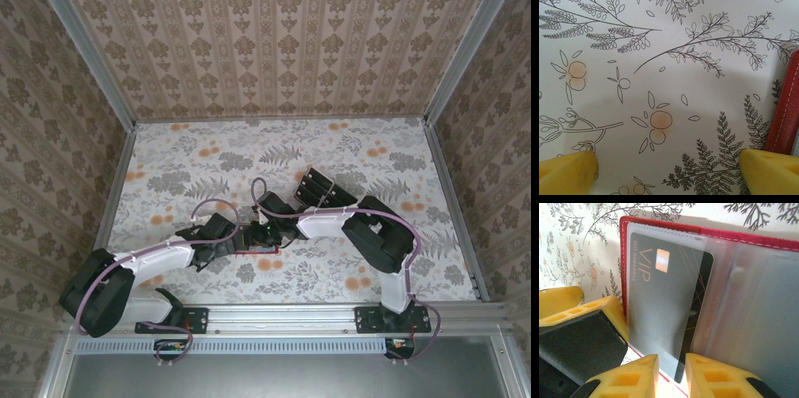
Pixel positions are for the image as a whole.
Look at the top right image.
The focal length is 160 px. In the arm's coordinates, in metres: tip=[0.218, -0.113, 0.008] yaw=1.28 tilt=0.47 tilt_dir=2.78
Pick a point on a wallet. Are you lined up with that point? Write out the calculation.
Wallet: at (785, 113)
Going straight down, the gripper lands at: (673, 155)
Offset right in the picture: about 0.062 m
Offset up in the picture: about 0.025 m
Picture right, in the arm's axes = (cos(yaw), sin(yaw)) = (cos(1.28), sin(1.28)) = (0.287, 0.958)
Picture up, in the arm's axes = (-sin(yaw), cos(yaw)) = (-0.958, 0.287)
Move = offset right * picture right + offset up * picture up = 0.062 * (0.287, 0.958) + 0.025 * (-0.958, 0.287) = (-0.006, 0.067) m
Goal = tip + move = (0.218, -0.113) + (-0.006, 0.067) = (0.212, -0.046) m
Distance to move = sqrt((-0.006)^2 + 0.067^2) = 0.067 m
Lined up (within 0.02 m)? 0.067 >= 0.02, so no
